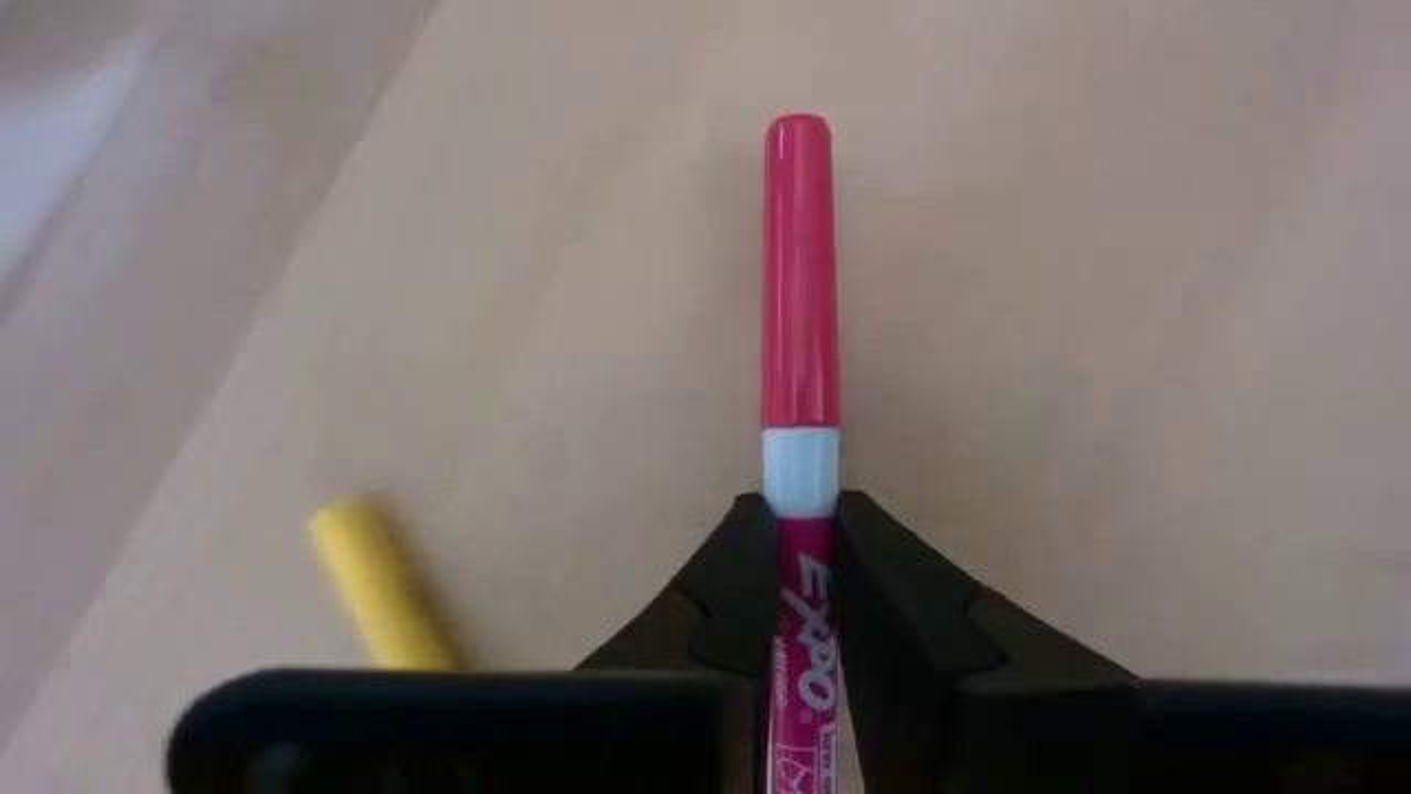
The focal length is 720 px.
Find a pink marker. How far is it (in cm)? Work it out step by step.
Location: (801, 294)
Edge pixels: (763, 454), (838, 454)
Size in pixels = 838 - 763 = 75 px
Actual size ≈ 1.1 cm
Depth = focal length × actual size / size in pixels = 720 × 1.1 / 75 = 10.6 cm
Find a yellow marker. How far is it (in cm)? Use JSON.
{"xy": [356, 548], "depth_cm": 12.1}
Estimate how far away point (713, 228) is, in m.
0.121
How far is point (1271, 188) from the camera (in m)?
0.111
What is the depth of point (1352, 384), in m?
0.108
